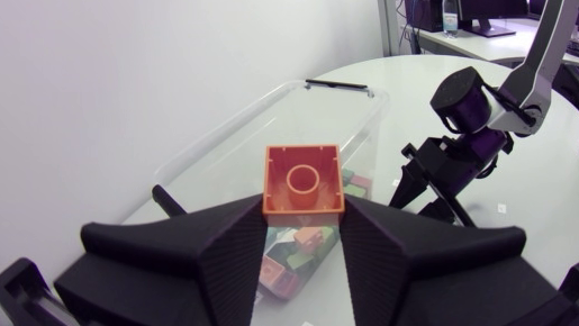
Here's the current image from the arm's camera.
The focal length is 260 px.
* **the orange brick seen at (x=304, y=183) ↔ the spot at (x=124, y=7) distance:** 55.2 cm
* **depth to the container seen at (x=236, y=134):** 36.1 cm
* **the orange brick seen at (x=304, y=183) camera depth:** 10.5 cm
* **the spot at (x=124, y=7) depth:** 37.6 cm
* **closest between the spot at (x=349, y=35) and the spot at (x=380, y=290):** the spot at (x=380, y=290)
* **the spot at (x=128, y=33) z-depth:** 40.8 cm
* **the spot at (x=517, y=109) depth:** 19.3 cm
